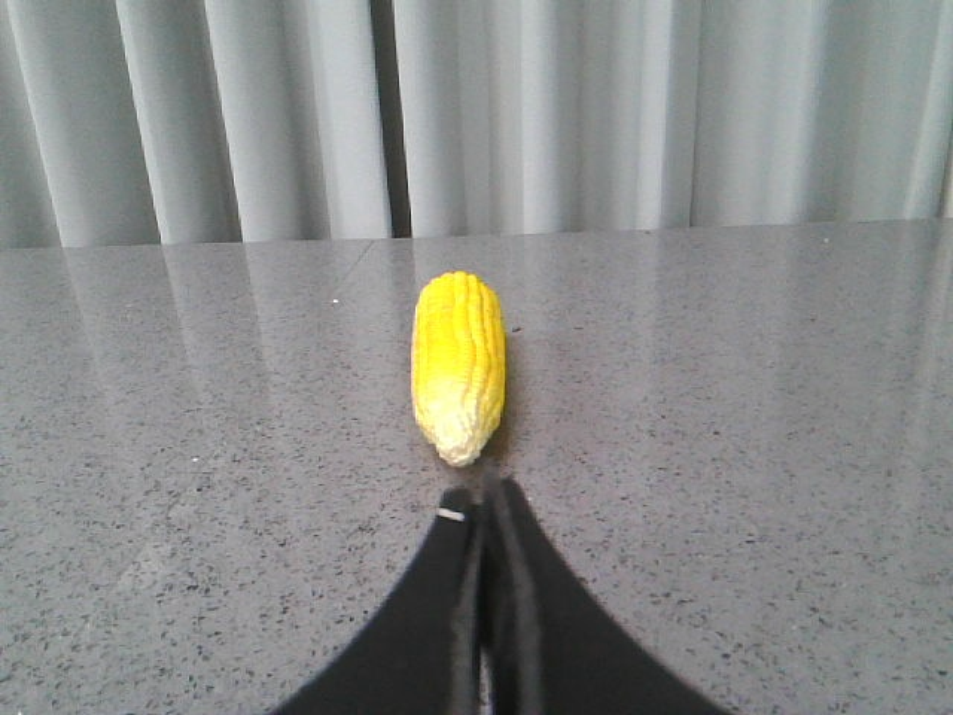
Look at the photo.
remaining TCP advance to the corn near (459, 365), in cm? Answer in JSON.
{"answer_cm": 20.5}
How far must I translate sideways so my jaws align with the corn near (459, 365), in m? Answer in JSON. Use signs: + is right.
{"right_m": -0.010}
